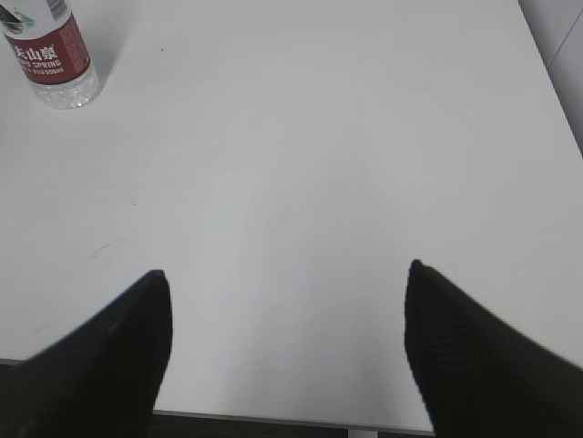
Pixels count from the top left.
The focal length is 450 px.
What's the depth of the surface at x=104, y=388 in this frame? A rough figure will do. 8 centimeters
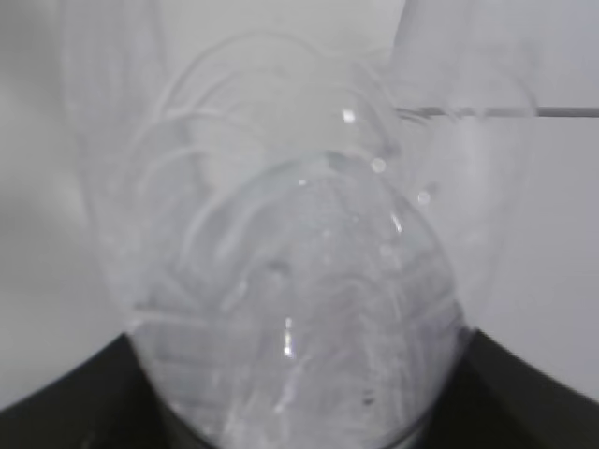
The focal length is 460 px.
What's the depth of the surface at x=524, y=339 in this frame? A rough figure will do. 29 centimeters
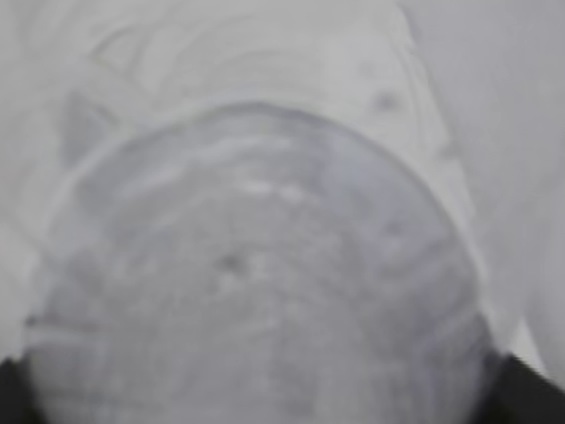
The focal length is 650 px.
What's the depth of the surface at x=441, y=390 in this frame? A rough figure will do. 9 centimeters
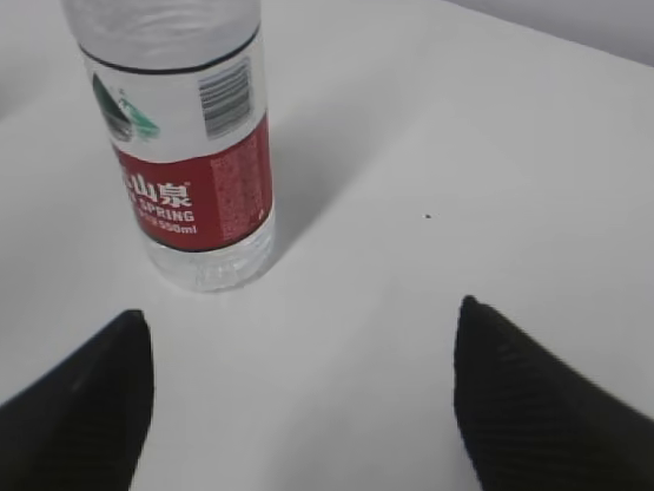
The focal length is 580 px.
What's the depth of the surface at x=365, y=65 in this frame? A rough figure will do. 39 centimeters
